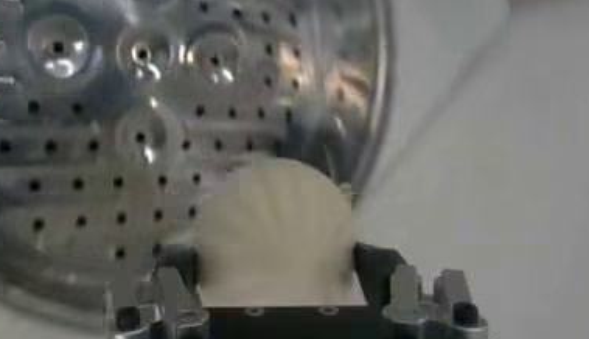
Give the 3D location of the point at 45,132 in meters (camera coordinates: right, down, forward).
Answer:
(-0.144, -0.021, 0.285)

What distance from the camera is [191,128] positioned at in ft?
1.101

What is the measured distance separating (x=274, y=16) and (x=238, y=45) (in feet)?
0.118

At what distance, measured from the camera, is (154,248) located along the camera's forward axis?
0.334 m

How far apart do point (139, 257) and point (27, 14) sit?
0.531 feet

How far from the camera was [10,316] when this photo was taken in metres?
0.241

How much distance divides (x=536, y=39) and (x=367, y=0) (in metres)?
0.463

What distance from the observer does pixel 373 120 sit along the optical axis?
1.137 feet

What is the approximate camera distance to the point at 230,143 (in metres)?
0.352

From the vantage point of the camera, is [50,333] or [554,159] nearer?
[50,333]

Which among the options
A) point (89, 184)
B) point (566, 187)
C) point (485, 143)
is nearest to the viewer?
point (89, 184)

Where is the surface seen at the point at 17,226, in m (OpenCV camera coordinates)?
(-0.159, 0.033, 0.284)

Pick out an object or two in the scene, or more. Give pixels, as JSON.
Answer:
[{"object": "soft bun", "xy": [271, 223]}]

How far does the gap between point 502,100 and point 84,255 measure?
533 millimetres

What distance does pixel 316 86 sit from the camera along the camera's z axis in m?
0.373

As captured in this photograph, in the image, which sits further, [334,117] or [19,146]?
[334,117]

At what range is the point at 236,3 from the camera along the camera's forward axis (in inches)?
13.54

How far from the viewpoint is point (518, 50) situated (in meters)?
0.706
